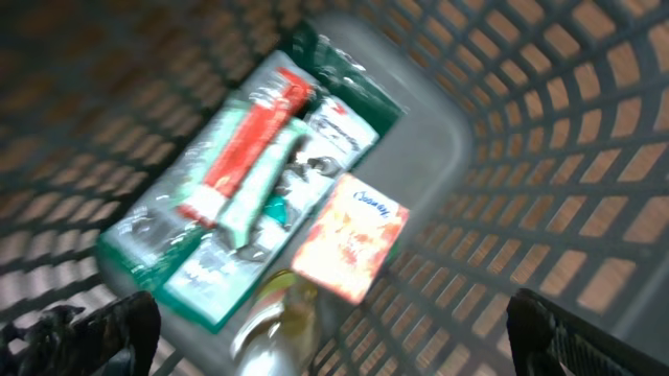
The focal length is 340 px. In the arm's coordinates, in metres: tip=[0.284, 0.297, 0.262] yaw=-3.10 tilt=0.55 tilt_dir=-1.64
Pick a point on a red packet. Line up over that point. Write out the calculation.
Red packet: pixel (340, 256)
Where the gripper would land: (321, 256)
Gap right in the picture ≈ 0.013 m
Gap up in the picture ≈ 0.000 m
Picture right, in the arm's axes = (cos(yaw), sin(yaw)) = (cos(-3.10), sin(-3.10)) = (-0.999, -0.042)
Picture up, in the arm's axes = (-sin(yaw), cos(yaw)) = (0.042, -0.999)
Move = gap right × picture right + gap up × picture up = 0.013 × (-0.999, -0.042) + 0.000 × (0.042, -0.999) = (-0.013, -0.001) m
Goal = tip + move = (0.284, 0.297) + (-0.013, -0.001) = (0.271, 0.296) m
Distance to move = √((-0.013)² + (-0.001)²) = 0.013 m
Already lined up (within 0.02 m)? 0.013 < 0.02, so yes
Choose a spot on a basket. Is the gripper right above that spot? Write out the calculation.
Basket: pixel (521, 157)
Where the gripper would land: (321, 256)
Gap right in the picture ≈ 0.161 m
Gap up in the picture ≈ 0.075 m
Picture right, in the arm's axes = (cos(yaw), sin(yaw)) = (cos(-3.10), sin(-3.10)) = (-0.999, -0.042)
Picture up, in the arm's axes = (-sin(yaw), cos(yaw)) = (0.042, -0.999)
Move = gap right × picture right + gap up × picture up = 0.161 × (-0.999, -0.042) + 0.075 × (0.042, -0.999) = (-0.158, -0.082) m
Goal = tip + move = (0.284, 0.297) + (-0.158, -0.082) = (0.126, 0.215) m
Distance to move = √((-0.158)² + (-0.082)²) = 0.178 m
Lined up (within 0.02 m)? 0.178 ≥ 0.02, so no
